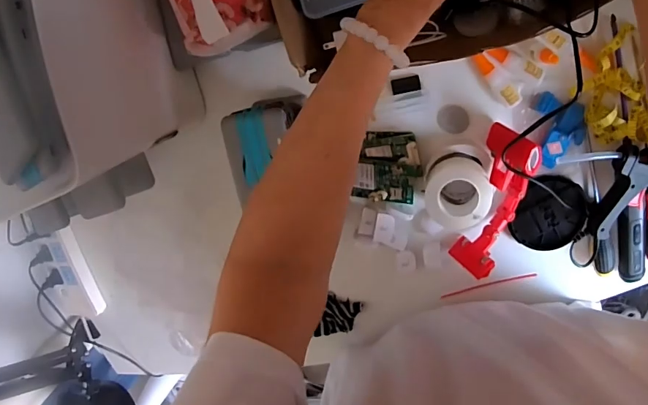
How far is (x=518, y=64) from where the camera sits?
0.395 m

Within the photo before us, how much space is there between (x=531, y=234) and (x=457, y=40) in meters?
0.234

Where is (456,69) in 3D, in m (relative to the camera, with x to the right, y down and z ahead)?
(0.130, -0.132, 0.419)

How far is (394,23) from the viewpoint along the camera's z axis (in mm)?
289

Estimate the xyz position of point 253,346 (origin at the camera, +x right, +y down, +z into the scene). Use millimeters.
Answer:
(-41, 78, 235)

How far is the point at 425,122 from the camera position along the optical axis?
1.480ft

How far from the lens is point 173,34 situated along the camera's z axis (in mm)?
457

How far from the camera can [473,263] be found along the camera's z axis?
464 millimetres

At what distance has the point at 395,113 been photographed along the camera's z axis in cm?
45.2

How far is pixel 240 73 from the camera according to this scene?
0.482 m

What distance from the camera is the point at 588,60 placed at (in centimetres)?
37.1

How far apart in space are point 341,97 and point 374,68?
0.098 feet

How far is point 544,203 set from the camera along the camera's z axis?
447 mm

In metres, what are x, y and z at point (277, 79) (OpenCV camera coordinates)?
(-0.053, -0.129, 0.469)
